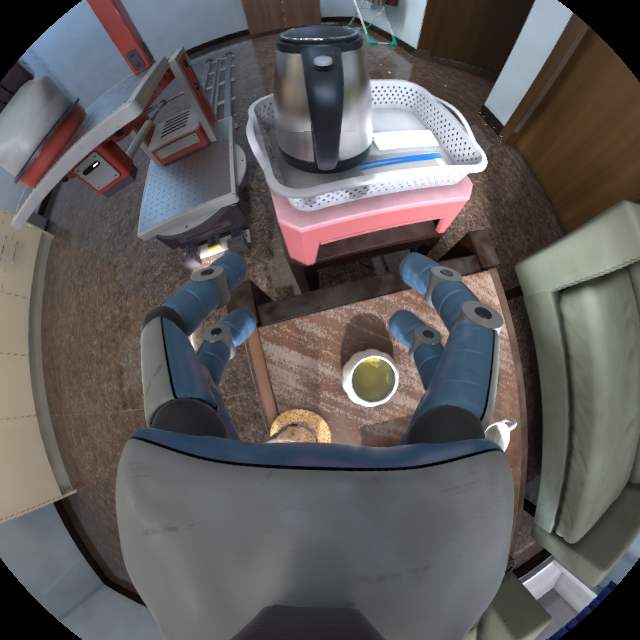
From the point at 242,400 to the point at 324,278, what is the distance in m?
0.546

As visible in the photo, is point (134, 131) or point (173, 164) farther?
point (173, 164)

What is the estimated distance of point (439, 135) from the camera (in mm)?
321

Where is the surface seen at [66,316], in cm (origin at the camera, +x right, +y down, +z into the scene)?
(-164.6, -2.3, 93.4)

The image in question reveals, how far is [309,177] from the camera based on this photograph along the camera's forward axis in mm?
331

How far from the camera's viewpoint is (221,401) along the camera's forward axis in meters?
0.093

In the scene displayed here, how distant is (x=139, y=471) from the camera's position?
0.084 feet

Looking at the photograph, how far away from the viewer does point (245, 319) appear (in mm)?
137

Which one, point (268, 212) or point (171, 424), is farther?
point (268, 212)

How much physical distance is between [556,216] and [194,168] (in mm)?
1942

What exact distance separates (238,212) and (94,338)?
1.063m

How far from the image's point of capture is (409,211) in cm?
33.9

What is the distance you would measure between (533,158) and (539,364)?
4.540ft

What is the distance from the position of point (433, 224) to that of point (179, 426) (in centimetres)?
55.0

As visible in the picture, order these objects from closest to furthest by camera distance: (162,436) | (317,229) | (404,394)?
(162,436) < (317,229) < (404,394)

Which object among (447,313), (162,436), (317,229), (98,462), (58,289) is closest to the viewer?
(162,436)

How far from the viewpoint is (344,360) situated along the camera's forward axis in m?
0.374

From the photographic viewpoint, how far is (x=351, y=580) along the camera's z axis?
0.016 meters

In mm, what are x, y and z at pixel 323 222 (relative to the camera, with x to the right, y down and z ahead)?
(5, -139, 322)

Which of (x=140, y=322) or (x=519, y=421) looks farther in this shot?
(x=140, y=322)

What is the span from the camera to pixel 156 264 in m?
0.925

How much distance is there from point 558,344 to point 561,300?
14.7cm

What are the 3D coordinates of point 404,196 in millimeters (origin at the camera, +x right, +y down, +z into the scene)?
(131, -191, 323)
